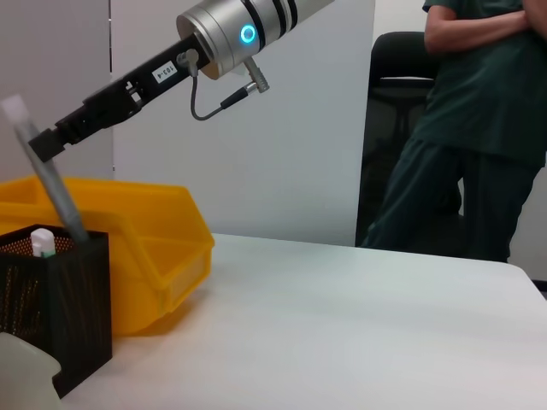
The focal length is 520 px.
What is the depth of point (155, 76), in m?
0.41
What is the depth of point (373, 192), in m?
2.36
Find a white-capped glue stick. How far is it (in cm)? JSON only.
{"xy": [41, 241], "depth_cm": 35.8}
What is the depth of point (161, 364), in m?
0.44
